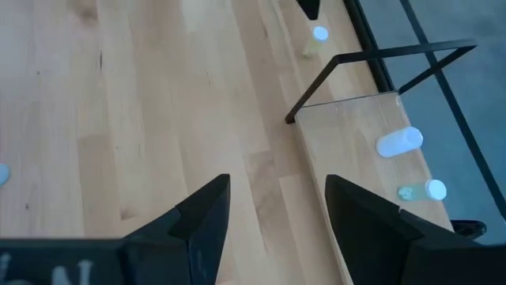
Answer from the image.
Prompt: Along the camera's left-right direction, which way would the small bottle at [403, 141] have to move to get farther from the pale blue-white cap at [320, 32]: right or left?
Response: Right.

Prompt: In standard pixel coordinates, does the pale blue-white cap at [320, 32] have a larger x-coordinate than the small bottle at [403, 141]?
Response: No.

Prompt: If a scanner read this picture from top to bottom, which of the small bottle at [403, 141] or the pale blue-white cap at [320, 32] would get scanned last?
Response: The small bottle.

Prompt: Scanning this photo from top to bottom, which do you reach first, the small bottle at [403, 141] or the pale blue-white cap at [320, 32]?
Response: The pale blue-white cap.

